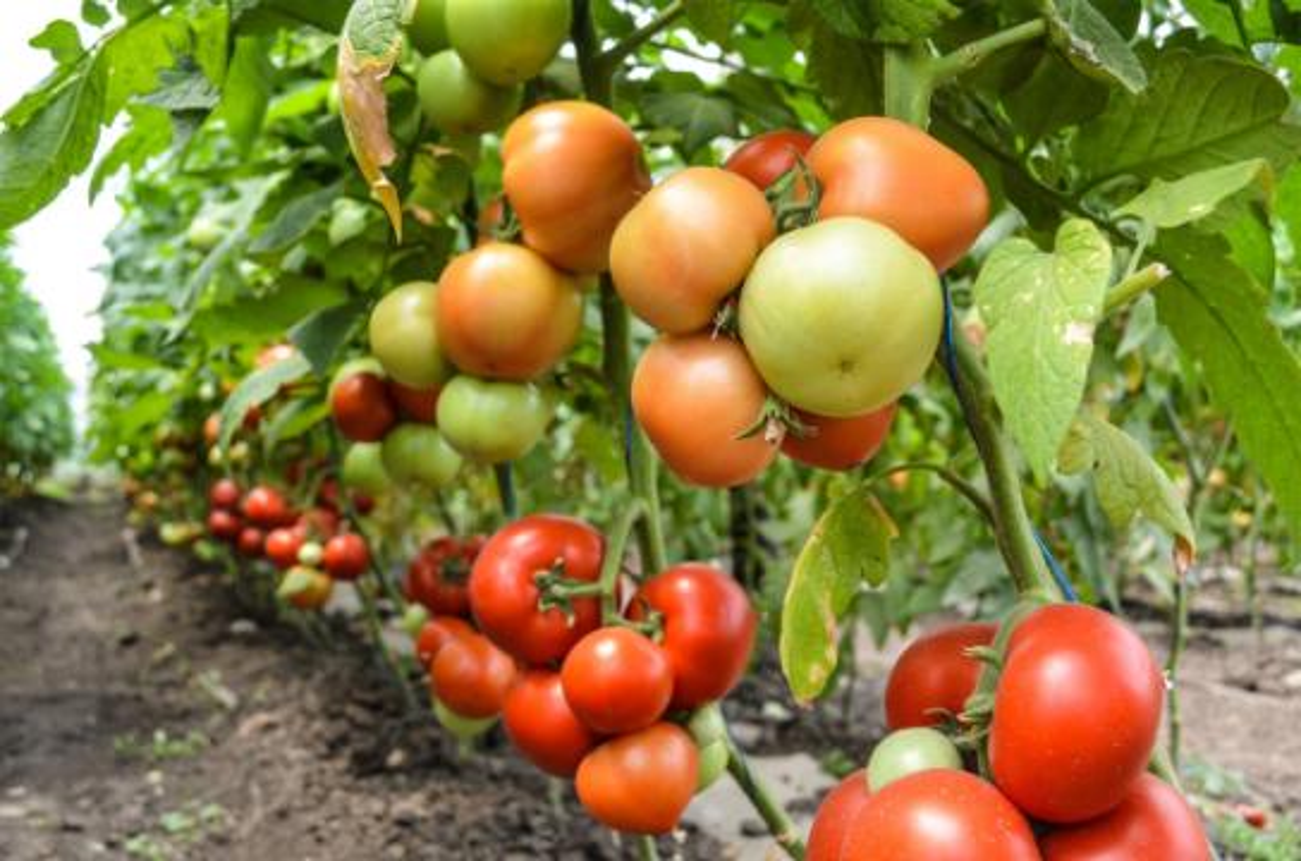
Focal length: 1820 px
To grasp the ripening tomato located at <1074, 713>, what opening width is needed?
roughly 7.4 centimetres
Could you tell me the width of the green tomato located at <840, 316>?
roughly 7.1 centimetres
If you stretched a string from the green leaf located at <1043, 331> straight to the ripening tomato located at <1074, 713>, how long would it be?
roughly 13.2 centimetres
